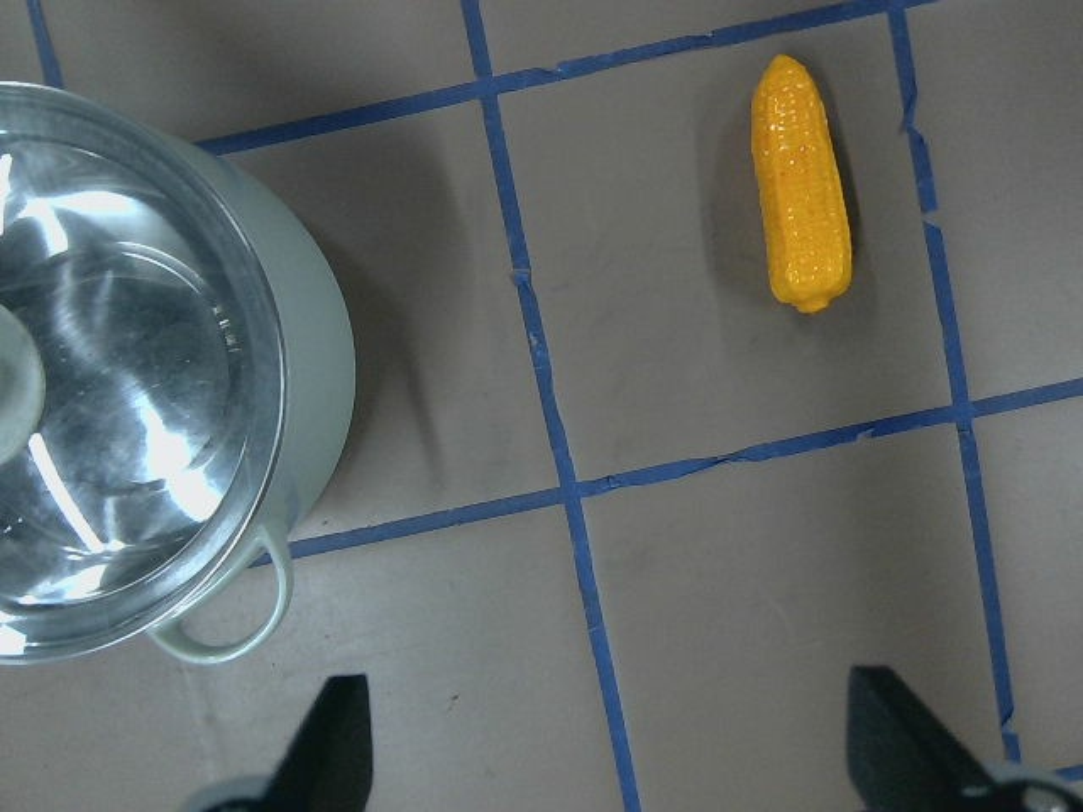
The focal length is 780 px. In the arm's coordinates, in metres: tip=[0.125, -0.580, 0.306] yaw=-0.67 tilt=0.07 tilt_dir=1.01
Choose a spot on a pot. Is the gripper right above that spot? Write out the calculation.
Pot: pixel (178, 342)
Where the gripper would land: (571, 490)
Offset right in the image ≈ -0.208 m
Offset up in the image ≈ 0.088 m
Image right, in the arm's axes = (cos(yaw), sin(yaw)) = (cos(-0.67), sin(-0.67)) = (0.784, -0.621)
Image up, in the arm's axes = (-sin(yaw), cos(yaw)) = (0.621, 0.784)
Move = offset right × image right + offset up × image up = -0.208 × (0.784, -0.621) + 0.088 × (0.621, 0.784) = (-0.108, 0.198) m
New position = tip + move = (0.125, -0.580) + (-0.108, 0.198) = (0.017, -0.382) m
Distance to move = √((-0.108)² + 0.198²) = 0.226 m
Lined up (within 0.02 m)? 0.226 ≥ 0.02, so no
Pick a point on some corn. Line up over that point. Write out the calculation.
Corn: pixel (806, 229)
Where the gripper would land: (571, 490)
Offset right in the image ≈ 0.124 m
Offset up in the image ≈ 0.143 m
Image right, in the arm's axes = (cos(yaw), sin(yaw)) = (cos(-0.67), sin(-0.67)) = (0.784, -0.621)
Image up, in the arm's axes = (-sin(yaw), cos(yaw)) = (0.621, 0.784)
Move = offset right × image right + offset up × image up = 0.124 × (0.784, -0.621) + 0.143 × (0.621, 0.784) = (0.186, 0.035) m
New position = tip + move = (0.125, -0.580) + (0.186, 0.035) = (0.311, -0.545) m
Distance to move = √(0.186² + 0.035²) = 0.189 m
Already lined up (within 0.02 m)? 0.189 ≥ 0.02, so no
